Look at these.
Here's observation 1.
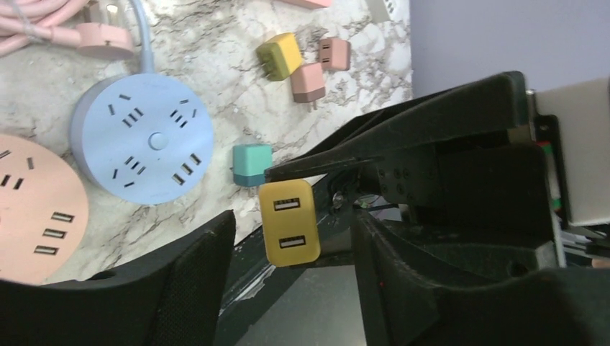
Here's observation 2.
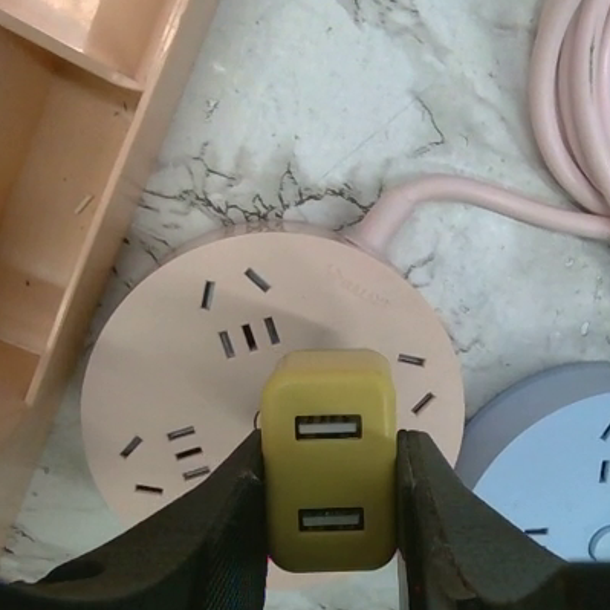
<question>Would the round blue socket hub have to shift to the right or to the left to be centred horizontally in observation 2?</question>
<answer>left</answer>
